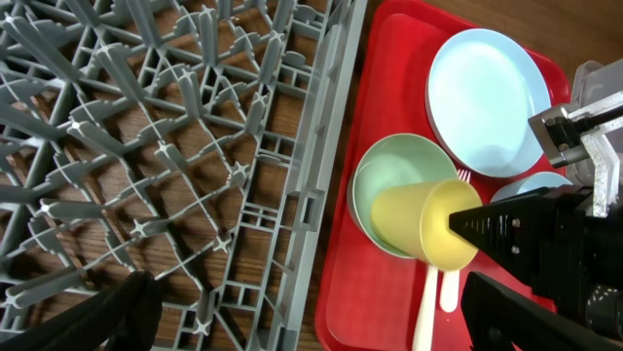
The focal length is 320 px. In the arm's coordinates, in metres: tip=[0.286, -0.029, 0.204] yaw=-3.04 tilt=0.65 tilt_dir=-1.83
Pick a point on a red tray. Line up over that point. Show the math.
Red tray: at (373, 282)
Going straight down, the gripper lands at: (251, 242)
Gap right in the picture: about 0.129 m
Gap up in the picture: about -0.042 m
Picture right, in the arm's axes = (cos(yaw), sin(yaw)) = (cos(-3.04), sin(-3.04)) = (-0.995, -0.101)
Picture up, in the arm's axes = (-sin(yaw), cos(yaw)) = (0.101, -0.995)
Move = gap right * picture right + gap up * picture up = 0.129 * (-0.995, -0.101) + (-0.042) * (0.101, -0.995) = (-0.133, 0.029) m
Target = tip + move = (0.286, -0.029) + (-0.133, 0.029) = (0.153, 0.000) m
Length of the move = sqrt((-0.133)^2 + 0.029^2) = 0.136 m
Already lined up (within 0.02 m)? 0.136 >= 0.02, so no
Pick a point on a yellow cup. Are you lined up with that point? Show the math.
Yellow cup: at (414, 208)
Going straight down, the gripper lands at: (251, 242)
Gap right in the picture: about 0.123 m
Gap up in the picture: about 0.032 m
Picture right, in the arm's axes = (cos(yaw), sin(yaw)) = (cos(-3.04), sin(-3.04)) = (-0.995, -0.101)
Picture up, in the arm's axes = (-sin(yaw), cos(yaw)) = (0.101, -0.995)
Move = gap right * picture right + gap up * picture up = 0.123 * (-0.995, -0.101) + 0.032 * (0.101, -0.995) = (-0.119, -0.044) m
Target = tip + move = (0.286, -0.029) + (-0.119, -0.044) = (0.167, -0.073) m
Length of the move = sqrt((-0.119)^2 + (-0.044)^2) = 0.127 m
Lined up (within 0.02 m)? 0.127 >= 0.02, so no
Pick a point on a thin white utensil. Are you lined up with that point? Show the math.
Thin white utensil: at (449, 293)
Going straight down, the gripper lands at: (251, 242)
Gap right in the picture: about 0.216 m
Gap up in the picture: about -0.057 m
Picture right, in the arm's axes = (cos(yaw), sin(yaw)) = (cos(-3.04), sin(-3.04)) = (-0.995, -0.101)
Picture up, in the arm's axes = (-sin(yaw), cos(yaw)) = (0.101, -0.995)
Move = gap right * picture right + gap up * picture up = 0.216 * (-0.995, -0.101) + (-0.057) * (0.101, -0.995) = (-0.221, 0.035) m
Target = tip + move = (0.286, -0.029) + (-0.221, 0.035) = (0.065, 0.006) m
Length of the move = sqrt((-0.221)^2 + 0.035^2) = 0.224 m
Lined up (within 0.02 m)? 0.224 >= 0.02, so no
